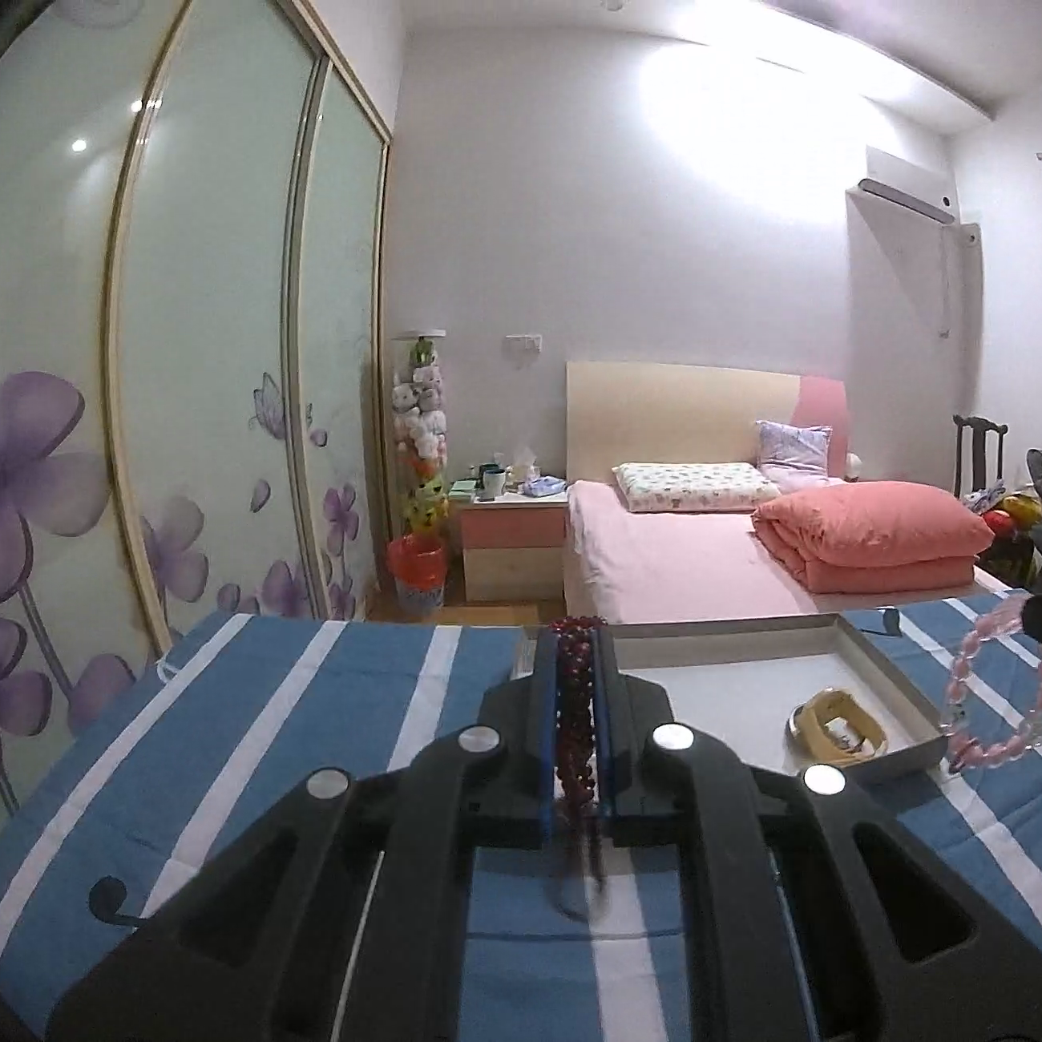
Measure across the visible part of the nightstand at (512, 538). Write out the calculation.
Real size: about 47.3 cm
Edge pixels: (511, 492), (514, 600)
Apparent size = sqrt((514 - 511)^2 + (600 - 492)^2) = 108 px
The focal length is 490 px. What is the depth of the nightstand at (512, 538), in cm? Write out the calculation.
Distance from the camera = focal length * real size / apparent size = 490 * 47.3 / 108 = 214.6 cm
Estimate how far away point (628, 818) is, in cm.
6.6
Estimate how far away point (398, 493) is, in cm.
216.5
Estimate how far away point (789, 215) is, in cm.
203.5
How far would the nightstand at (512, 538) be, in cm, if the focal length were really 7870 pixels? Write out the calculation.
Distance from the camera = focal length * real size / apparent size = 7870 * 47.3 / 108 = 3446.8 cm
